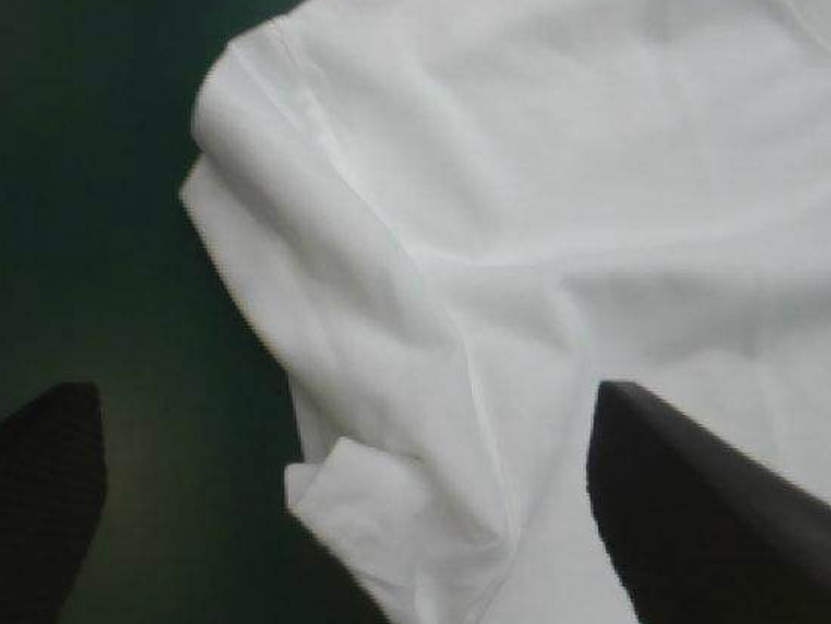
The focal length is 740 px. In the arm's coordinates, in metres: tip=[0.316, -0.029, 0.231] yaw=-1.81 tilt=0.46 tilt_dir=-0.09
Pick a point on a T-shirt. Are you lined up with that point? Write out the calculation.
T-shirt: at (501, 290)
Going straight down, the gripper lands at: (378, 365)
Offset right in the picture ≈ 0.043 m
Offset up in the picture ≈ 0.024 m
Picture right, in the arm's axes = (cos(yaw), sin(yaw)) = (cos(-1.81), sin(-1.81)) = (-0.237, -0.972)
Picture up, in the arm's axes = (-sin(yaw), cos(yaw)) = (0.972, -0.237)
Move = offset right · picture right + offset up · picture up = 0.043 · (-0.237, -0.972) + 0.024 · (0.972, -0.237) = (0.013, -0.047) m
Goal = tip + move = (0.316, -0.029) + (0.013, -0.047) = (0.329, -0.076) m
Distance to move = √(0.013² + (-0.047)²) = 0.049 m
Lined up (within 0.02 m)? 0.049 ≥ 0.02, so no
